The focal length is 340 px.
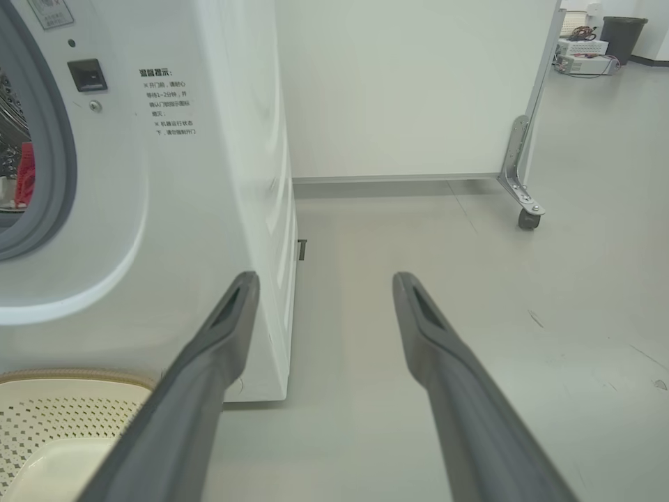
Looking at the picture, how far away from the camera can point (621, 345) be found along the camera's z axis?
57.1 centimetres

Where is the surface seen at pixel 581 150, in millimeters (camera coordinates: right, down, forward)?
(829, -336, 1186)

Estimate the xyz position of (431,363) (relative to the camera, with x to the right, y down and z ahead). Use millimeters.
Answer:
(22, 25, 79)

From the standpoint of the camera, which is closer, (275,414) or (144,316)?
(144,316)

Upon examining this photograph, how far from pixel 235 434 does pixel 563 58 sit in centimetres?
278.8

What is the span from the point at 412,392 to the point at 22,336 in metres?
0.499

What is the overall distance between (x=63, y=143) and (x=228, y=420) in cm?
39.4

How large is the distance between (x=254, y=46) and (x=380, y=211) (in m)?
0.604

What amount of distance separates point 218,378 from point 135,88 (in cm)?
22.0

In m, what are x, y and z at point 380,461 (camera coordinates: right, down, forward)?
(0.057, 0.264, 0.430)

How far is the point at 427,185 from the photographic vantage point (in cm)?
101.0

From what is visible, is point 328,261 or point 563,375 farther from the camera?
point 328,261

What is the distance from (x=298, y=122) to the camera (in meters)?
0.822

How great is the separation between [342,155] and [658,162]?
104.1 cm

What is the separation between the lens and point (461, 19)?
70.7 centimetres

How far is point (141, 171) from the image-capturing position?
0.829 feet

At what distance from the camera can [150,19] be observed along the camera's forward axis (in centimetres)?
19.1

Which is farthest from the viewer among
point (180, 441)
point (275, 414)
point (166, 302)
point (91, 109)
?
point (275, 414)

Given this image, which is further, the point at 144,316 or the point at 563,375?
the point at 563,375

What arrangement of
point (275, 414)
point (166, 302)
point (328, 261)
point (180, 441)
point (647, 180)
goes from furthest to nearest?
1. point (647, 180)
2. point (328, 261)
3. point (275, 414)
4. point (166, 302)
5. point (180, 441)

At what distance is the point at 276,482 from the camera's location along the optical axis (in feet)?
1.344

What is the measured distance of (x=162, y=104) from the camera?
0.220 metres

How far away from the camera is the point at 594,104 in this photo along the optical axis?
5.233 ft
